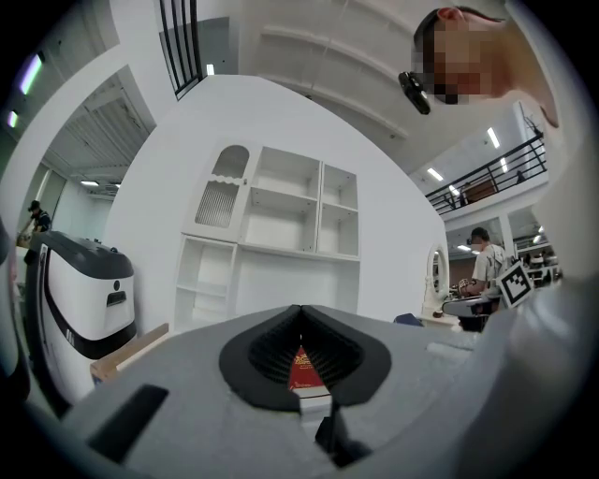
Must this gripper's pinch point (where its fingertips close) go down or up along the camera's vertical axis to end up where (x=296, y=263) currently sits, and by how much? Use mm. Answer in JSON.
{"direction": "down", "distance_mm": 129}

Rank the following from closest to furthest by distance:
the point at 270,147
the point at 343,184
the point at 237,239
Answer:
1. the point at 237,239
2. the point at 270,147
3. the point at 343,184

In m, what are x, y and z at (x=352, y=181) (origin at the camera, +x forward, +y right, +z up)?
(1.016, 0.409, 0.437)

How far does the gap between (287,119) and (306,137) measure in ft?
1.096

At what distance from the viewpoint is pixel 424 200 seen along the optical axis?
166.6 cm

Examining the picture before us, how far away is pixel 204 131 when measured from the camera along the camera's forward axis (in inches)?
39.19

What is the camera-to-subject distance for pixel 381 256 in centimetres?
119.5

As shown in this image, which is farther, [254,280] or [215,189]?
[254,280]

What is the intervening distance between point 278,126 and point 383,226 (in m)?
1.446

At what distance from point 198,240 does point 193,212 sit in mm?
148

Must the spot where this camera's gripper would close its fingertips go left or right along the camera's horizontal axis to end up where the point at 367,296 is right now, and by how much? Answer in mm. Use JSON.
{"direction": "right", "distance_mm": 561}

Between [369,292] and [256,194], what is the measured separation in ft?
3.773

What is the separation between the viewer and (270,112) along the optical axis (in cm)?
122.5

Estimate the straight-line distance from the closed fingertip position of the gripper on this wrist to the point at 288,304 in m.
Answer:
0.887

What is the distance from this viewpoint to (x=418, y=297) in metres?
1.270

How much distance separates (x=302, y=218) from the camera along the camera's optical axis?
1.042 metres

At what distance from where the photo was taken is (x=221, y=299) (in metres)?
0.806

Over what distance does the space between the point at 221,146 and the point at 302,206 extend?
0.659 metres

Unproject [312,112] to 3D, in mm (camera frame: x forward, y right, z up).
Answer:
(1389, 153, 1520)

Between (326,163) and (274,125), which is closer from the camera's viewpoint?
(326,163)

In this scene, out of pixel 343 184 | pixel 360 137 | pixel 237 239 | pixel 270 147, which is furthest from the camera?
pixel 360 137

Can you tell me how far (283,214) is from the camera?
3.314 feet

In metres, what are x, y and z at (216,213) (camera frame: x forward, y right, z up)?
(0.656, -0.422, 0.120)

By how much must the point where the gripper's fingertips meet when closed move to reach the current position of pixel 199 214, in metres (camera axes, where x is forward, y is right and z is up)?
(0.522, -0.518, 0.169)

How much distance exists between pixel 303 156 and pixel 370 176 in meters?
0.888

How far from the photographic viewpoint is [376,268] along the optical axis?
3.785 feet

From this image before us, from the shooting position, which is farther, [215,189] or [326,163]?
[326,163]
